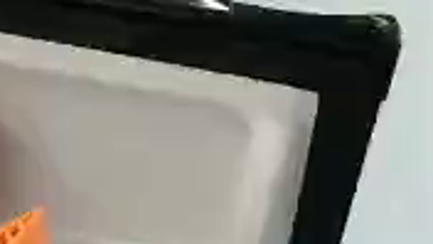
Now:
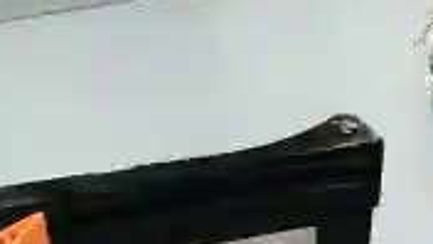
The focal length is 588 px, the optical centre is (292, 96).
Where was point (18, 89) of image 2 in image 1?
out of view
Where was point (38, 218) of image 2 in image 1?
moved
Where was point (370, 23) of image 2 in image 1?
out of view
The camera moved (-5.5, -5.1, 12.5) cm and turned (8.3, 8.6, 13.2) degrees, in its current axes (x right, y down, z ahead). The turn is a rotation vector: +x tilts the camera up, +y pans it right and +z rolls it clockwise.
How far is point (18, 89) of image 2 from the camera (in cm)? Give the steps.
Same point in image 1: out of view, so can't triangulate
Depth ~ 241.1 cm
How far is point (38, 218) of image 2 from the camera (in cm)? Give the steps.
Same point in image 1: it moved, so can't triangulate
Depth ~ 16.8 cm
